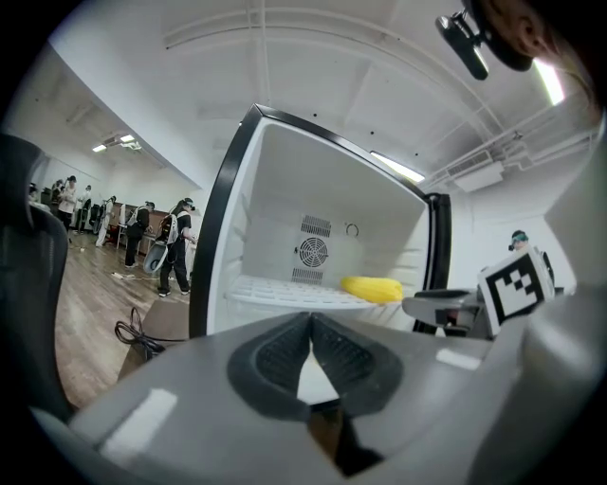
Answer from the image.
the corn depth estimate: 26.7 cm.
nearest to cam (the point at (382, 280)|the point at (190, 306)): The point at (190, 306).
